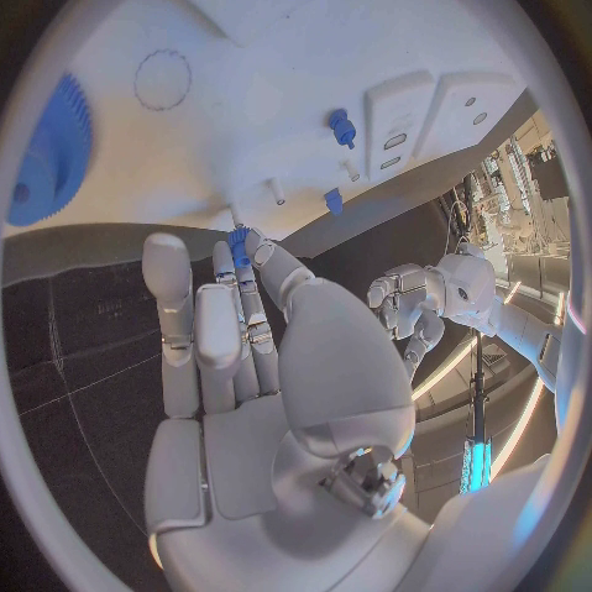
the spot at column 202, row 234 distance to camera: 15.8 centimeters
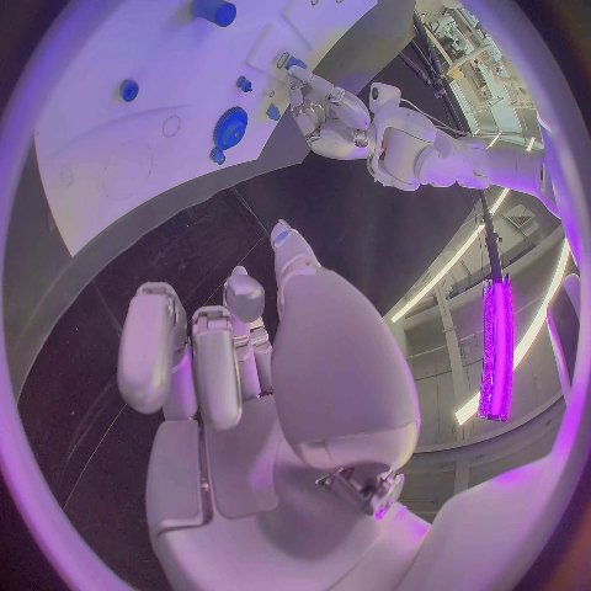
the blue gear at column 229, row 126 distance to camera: 18.1 centimeters
